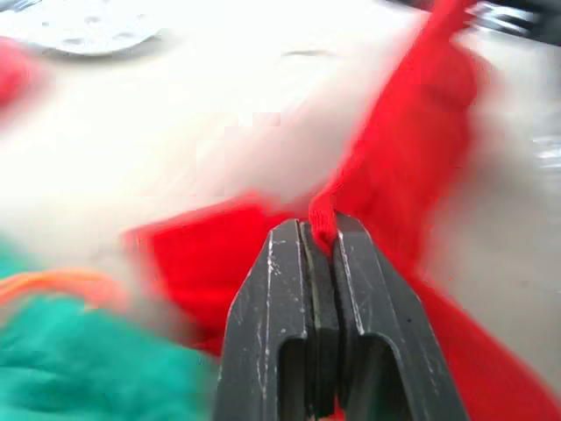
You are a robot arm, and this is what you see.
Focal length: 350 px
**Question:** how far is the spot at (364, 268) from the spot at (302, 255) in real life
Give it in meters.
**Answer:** 0.013 meters

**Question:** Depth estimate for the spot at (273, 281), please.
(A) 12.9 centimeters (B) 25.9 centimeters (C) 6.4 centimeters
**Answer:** C

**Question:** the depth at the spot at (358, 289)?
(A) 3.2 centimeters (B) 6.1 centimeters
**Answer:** B

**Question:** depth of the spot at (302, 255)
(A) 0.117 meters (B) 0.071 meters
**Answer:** B

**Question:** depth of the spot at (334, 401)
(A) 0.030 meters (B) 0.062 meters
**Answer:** B

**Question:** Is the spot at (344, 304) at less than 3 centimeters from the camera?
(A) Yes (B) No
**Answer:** B

